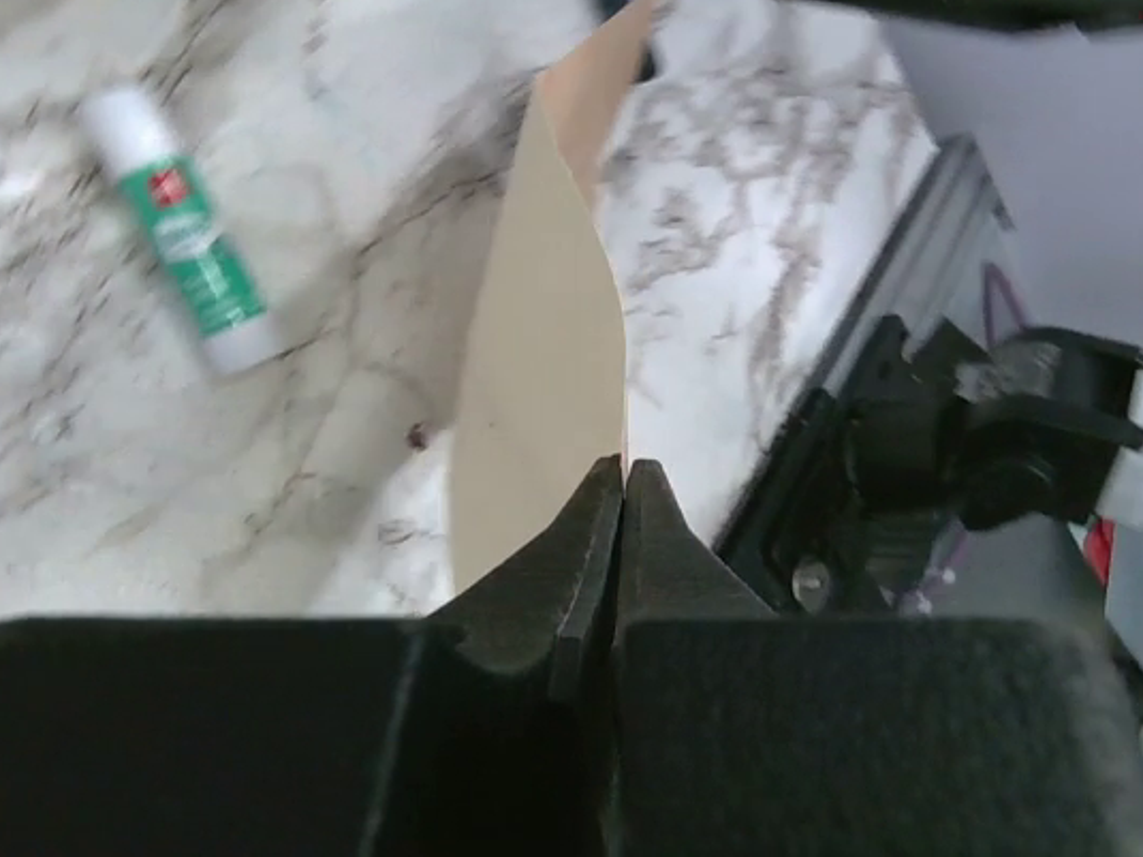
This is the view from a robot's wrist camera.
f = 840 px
Q: Estimate how far from the lens the green glue stick is. (in meters)
A: 0.224
Q: I'm wondering whether the green glue stick is less wide than 0.04 m.
A: Yes
Q: Estimate the physical length of the green glue stick from the picture. (in meters)
A: 0.082
